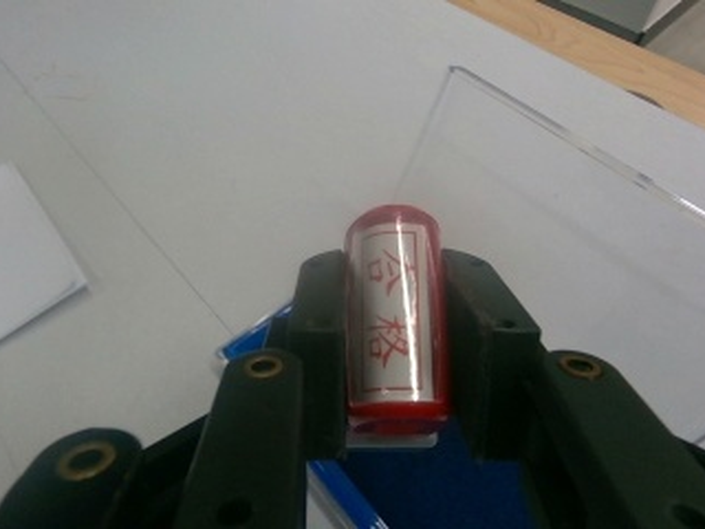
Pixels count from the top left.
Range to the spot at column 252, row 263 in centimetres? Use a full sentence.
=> Relative to the camera, the spot at column 252, row 263 sits at a depth of 23.0 centimeters.
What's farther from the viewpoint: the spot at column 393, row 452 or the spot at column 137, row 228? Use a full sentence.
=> Comparing the spot at column 393, row 452 with the spot at column 137, row 228, the object at greater depth is the spot at column 137, row 228.
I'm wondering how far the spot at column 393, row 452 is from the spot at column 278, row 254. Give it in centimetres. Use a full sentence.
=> From the spot at column 278, row 254 to the spot at column 393, row 452 it is 11.0 centimeters.
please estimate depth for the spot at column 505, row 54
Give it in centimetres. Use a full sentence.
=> As far as I can tell, the spot at column 505, row 54 is 34.3 centimeters from the camera.
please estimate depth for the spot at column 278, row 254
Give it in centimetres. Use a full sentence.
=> Looking through the camera, the spot at column 278, row 254 is about 23.3 centimeters away.
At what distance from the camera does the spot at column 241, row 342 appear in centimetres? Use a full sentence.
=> The camera's distance to the spot at column 241, row 342 comes out to 18.7 centimeters.
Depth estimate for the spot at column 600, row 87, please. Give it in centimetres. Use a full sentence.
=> The camera's distance to the spot at column 600, row 87 comes out to 32.1 centimeters.
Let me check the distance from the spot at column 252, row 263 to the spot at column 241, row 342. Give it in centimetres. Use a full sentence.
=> From the spot at column 252, row 263 to the spot at column 241, row 342 it is 5.4 centimeters.
